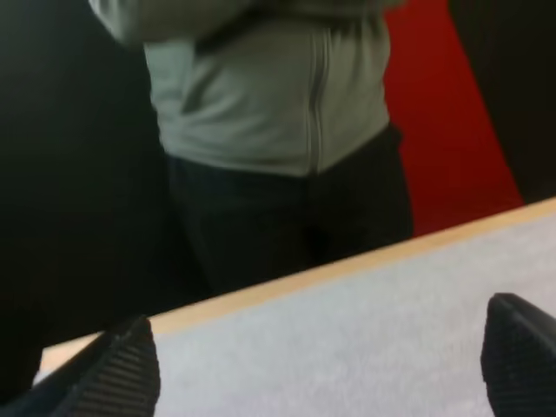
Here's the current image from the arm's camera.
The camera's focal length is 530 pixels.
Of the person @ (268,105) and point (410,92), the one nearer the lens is the person @ (268,105).
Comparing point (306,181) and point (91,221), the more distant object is point (91,221).
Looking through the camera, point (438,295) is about 0.606 m away.
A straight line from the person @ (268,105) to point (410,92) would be 0.443 m long.
